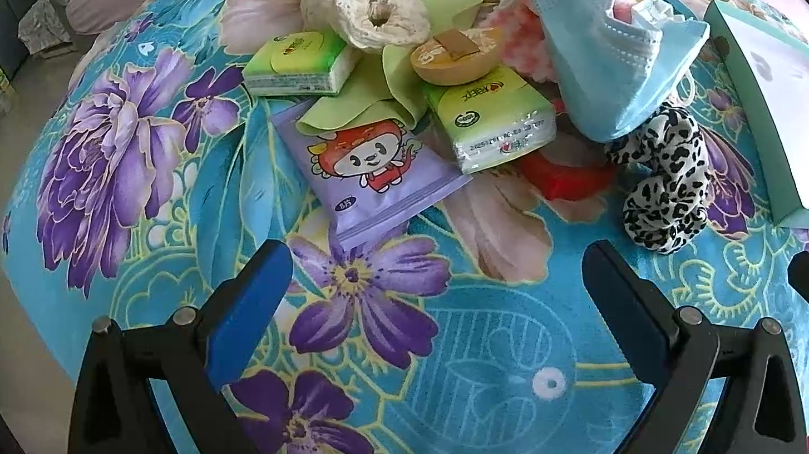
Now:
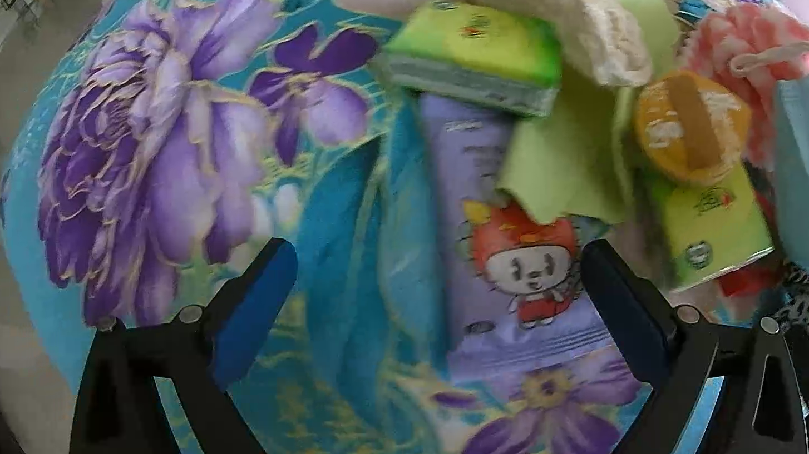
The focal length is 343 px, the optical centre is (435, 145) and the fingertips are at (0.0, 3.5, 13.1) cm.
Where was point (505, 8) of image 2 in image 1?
[318, 28]
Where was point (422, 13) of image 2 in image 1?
[263, 47]
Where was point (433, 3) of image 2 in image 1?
[273, 39]
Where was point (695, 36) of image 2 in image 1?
[503, 1]
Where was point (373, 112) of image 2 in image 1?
[240, 111]
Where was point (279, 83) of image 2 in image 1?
[189, 107]
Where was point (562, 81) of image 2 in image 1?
[354, 63]
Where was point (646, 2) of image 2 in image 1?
out of view
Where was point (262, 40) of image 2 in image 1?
[181, 85]
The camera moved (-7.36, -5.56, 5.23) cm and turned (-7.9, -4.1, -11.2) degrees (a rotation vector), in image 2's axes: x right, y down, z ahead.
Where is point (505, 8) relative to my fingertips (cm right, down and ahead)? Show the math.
Match in image 1: (318, 28)
Lens distortion: too large to triangulate
Depth by eye ~ 14.2 cm
Right of the camera ~ 3.1 cm
Down from the camera ~ -6.1 cm
Offset = (right, down, depth) - fingertips = (3.1, -6.1, 14.2) - (0.0, 3.5, 13.1) = (3.1, -9.6, 1.1) cm
Would closing now pinch that exact spot? no
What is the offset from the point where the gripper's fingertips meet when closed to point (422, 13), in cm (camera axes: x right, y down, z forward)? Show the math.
Match in image 1: (263, 47)
Lens distortion: too large to triangulate
Depth by eye ~ 13.9 cm
Right of the camera ~ -0.6 cm
Down from the camera ~ -5.7 cm
Offset = (right, down, depth) - fingertips = (-0.6, -5.7, 13.9) - (0.0, 3.5, 13.1) = (-0.6, -9.2, 0.8) cm
Would closing now pinch that exact spot? no
